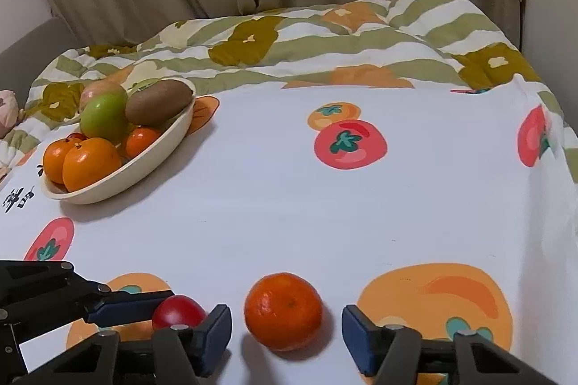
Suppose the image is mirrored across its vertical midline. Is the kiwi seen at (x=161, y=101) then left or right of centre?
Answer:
right
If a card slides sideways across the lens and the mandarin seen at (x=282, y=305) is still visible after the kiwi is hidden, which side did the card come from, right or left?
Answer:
left
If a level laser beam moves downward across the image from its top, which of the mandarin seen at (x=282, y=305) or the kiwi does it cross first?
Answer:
the kiwi
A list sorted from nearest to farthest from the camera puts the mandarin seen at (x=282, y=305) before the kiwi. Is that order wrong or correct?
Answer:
correct
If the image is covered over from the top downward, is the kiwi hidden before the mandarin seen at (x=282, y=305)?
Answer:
yes
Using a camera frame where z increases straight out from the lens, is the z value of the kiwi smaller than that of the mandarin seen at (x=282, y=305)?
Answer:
no
